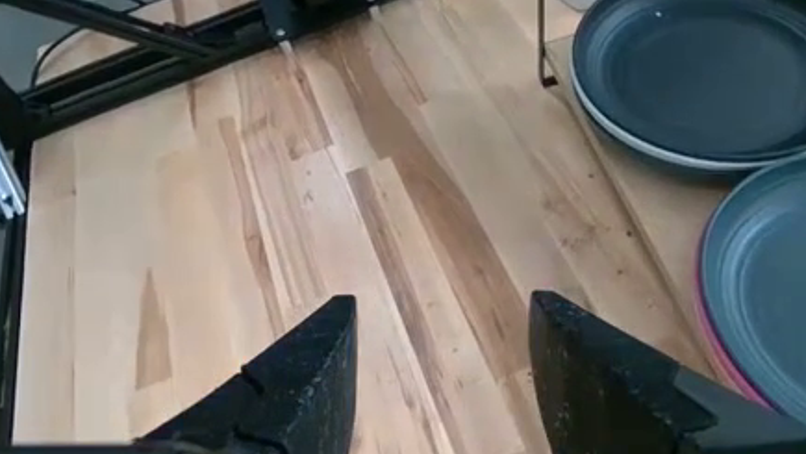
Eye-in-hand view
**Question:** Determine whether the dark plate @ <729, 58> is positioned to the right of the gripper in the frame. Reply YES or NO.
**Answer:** YES

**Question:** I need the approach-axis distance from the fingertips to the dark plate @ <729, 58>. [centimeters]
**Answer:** 36.7

